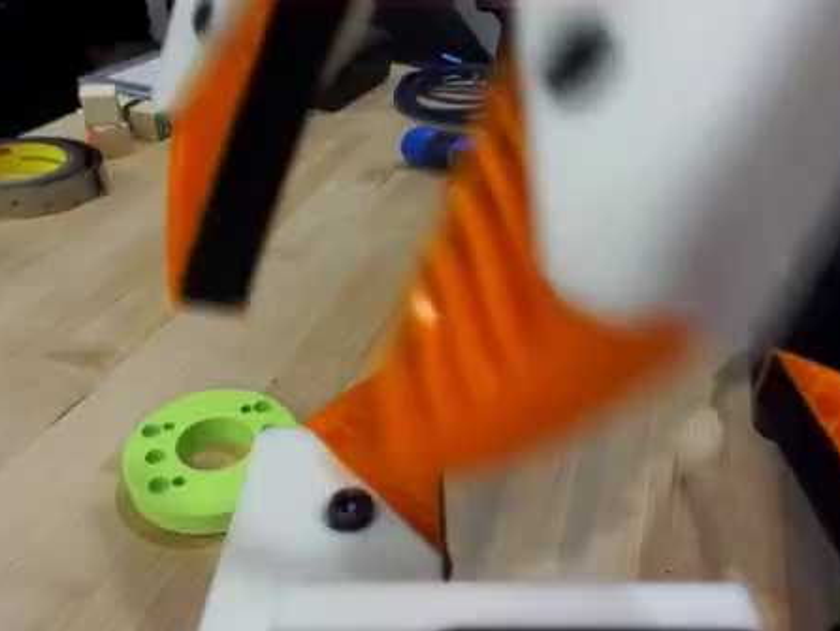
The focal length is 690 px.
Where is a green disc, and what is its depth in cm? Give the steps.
Position in the image: (189, 443)
Edges: (152, 521), (239, 390)
Apparent size = sqrt((239 - 152)^2 + (521 - 390)^2) = 157 px
Physical size ≈ 8.4 cm
Depth = focal length * physical size / apparent size = 690 * 8.4 / 157 = 36.9 cm
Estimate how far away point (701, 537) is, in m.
0.353
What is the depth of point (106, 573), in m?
0.311
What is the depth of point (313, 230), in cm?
57.5
